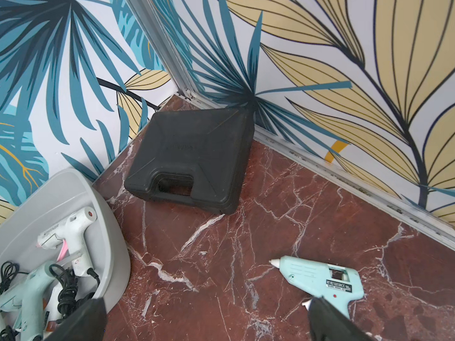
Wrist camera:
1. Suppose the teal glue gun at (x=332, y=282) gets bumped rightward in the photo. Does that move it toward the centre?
no
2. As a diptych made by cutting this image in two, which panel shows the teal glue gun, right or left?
right
